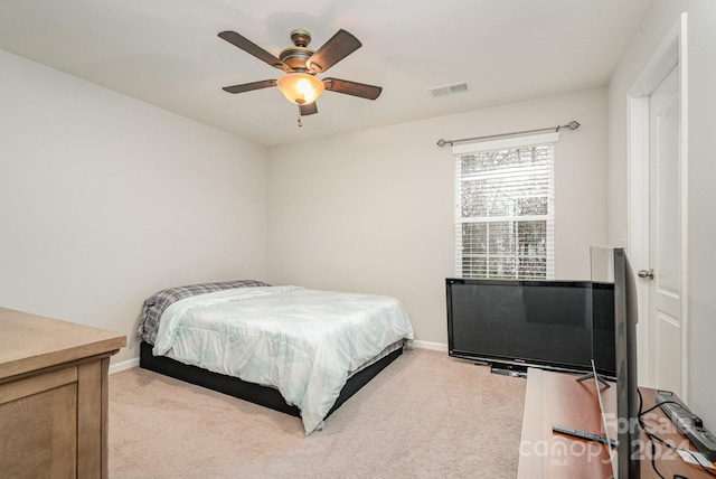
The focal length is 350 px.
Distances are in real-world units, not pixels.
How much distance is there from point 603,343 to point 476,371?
7.50 feet

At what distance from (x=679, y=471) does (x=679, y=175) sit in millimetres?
1371

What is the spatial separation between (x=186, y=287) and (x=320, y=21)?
2.79 meters

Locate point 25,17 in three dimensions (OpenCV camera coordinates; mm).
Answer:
(-2152, -1436, 2246)

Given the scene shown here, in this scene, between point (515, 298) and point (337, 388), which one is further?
point (515, 298)

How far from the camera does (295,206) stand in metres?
4.89

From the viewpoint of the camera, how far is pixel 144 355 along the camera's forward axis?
11.1 feet

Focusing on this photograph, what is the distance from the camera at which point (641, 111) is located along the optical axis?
241 centimetres

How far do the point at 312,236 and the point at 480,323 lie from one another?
2.48 meters

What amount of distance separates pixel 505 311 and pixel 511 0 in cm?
230

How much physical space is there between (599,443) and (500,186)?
2.89 metres

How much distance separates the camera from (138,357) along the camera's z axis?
137 inches

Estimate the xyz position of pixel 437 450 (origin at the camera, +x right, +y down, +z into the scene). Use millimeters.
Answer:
(467, 1231, 2027)

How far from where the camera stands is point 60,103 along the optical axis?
295cm

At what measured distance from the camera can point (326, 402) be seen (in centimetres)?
224

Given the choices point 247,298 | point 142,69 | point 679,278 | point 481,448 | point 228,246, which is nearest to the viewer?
point 679,278

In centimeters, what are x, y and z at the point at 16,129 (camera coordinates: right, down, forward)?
(-266, -86, 270)

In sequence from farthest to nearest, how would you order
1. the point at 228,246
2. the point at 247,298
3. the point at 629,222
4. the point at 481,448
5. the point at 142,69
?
the point at 228,246 → the point at 247,298 → the point at 142,69 → the point at 629,222 → the point at 481,448

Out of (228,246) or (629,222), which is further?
(228,246)

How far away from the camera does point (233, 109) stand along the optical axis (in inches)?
147

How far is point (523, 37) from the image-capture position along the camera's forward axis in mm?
2463

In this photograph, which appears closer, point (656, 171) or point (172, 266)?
point (656, 171)

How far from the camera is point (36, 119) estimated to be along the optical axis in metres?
2.81
